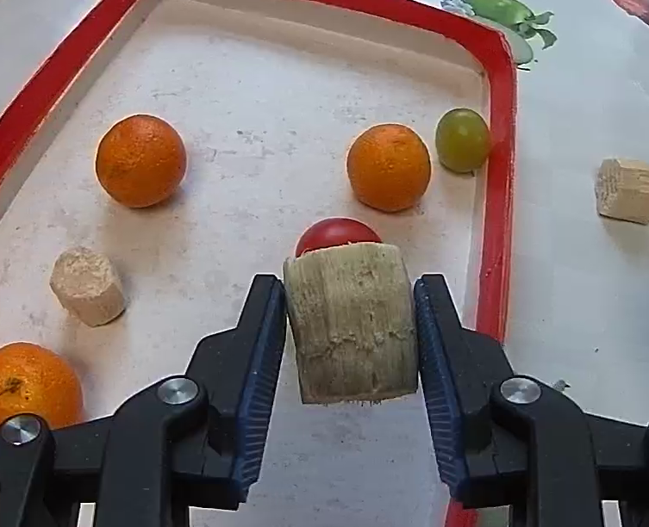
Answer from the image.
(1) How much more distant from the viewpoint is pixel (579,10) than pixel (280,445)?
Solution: Roughly 5.8 inches.
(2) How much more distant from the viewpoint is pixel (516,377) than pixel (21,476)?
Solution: Roughly 0.8 inches.
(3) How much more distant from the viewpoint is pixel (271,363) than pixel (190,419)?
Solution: Roughly 0.8 inches.
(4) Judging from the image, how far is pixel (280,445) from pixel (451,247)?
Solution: Roughly 4.1 inches.
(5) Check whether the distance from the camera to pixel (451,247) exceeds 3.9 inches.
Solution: Yes.
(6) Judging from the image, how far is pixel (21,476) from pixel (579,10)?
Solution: Roughly 15.8 inches.
